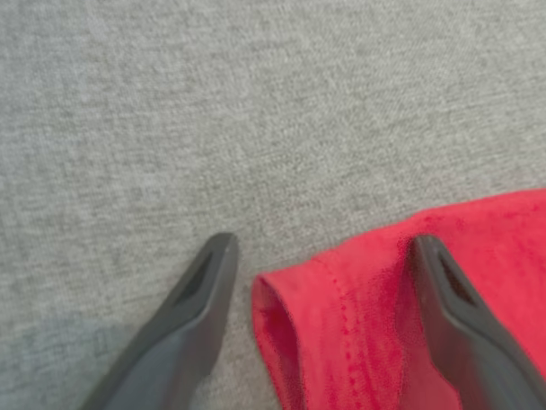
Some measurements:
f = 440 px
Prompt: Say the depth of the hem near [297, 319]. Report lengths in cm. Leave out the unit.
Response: 8.3

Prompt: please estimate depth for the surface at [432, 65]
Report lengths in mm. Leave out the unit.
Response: 114

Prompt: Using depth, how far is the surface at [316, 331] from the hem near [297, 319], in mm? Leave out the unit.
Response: 5

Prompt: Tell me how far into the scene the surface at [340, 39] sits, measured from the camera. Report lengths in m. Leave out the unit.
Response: 0.112

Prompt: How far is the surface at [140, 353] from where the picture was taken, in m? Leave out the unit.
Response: 0.071

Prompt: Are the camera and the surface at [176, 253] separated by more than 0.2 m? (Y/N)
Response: N

